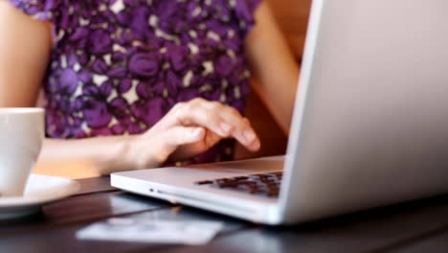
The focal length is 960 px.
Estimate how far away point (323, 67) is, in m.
0.766
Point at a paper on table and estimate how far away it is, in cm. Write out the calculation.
Location: (151, 231)
Edge pixels: (78, 231), (218, 231)
Size in pixels = 218 − 78 = 140 px
Actual size ≈ 12.0 cm
Depth = focal length × actual size ÷ size in pixels = 960 × 12.0 ÷ 140 = 82.3 cm
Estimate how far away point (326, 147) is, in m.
0.798
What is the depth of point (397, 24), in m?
0.808
